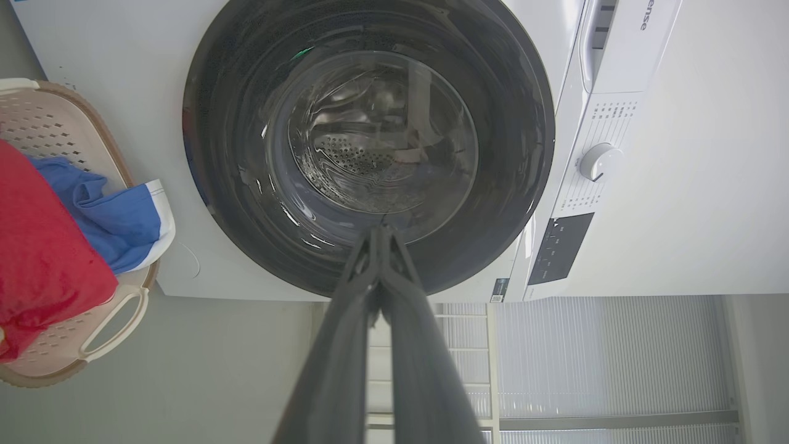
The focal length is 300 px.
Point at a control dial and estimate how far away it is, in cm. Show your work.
Location: (598, 165)
Edge pixels: (590, 180), (610, 144)
Apparent size = sqrt((610 - 590)^2 + (180 - 144)^2) = 41 px
True size: about 5.8 cm
Depth = focal length * true size / apparent size = 300 * 5.8 / 41 = 42.4 cm
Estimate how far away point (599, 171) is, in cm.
44.3
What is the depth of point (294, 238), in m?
0.49
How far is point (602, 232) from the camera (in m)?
0.54
